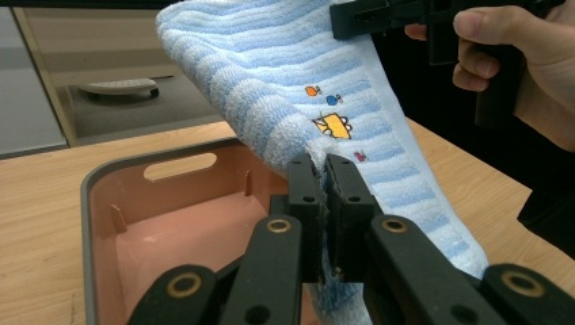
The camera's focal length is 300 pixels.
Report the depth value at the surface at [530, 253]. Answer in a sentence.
It's roughly 15.0 inches from the lens.

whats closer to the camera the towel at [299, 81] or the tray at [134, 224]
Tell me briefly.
The towel, it seems.

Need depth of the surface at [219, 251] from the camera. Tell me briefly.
Maybe 13.0 inches.

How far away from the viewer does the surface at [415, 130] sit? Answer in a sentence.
The camera is 24.7 inches from the surface at [415, 130].

